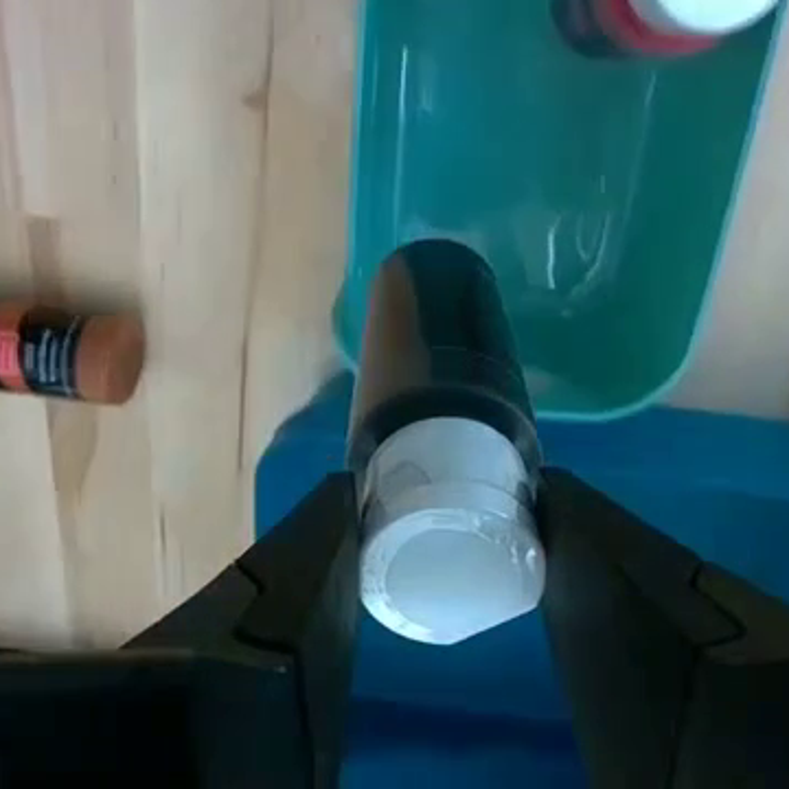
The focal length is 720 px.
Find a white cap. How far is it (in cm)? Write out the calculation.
Position in the image: (452, 549)
Endpoints: (452, 419), (452, 643)
Size in the image = 643 − 419 = 224 px
True size ≈ 3.2 cm
Distance = focal length × true size / size in the image = 720 × 3.2 / 224 = 10.3 cm
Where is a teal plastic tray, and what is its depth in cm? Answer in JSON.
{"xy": [551, 154], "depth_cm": 23.5}
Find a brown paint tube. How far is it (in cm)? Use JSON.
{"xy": [14, 347], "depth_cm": 24.8}
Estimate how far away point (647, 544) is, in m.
0.079
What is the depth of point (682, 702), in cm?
6.1
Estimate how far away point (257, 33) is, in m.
0.229
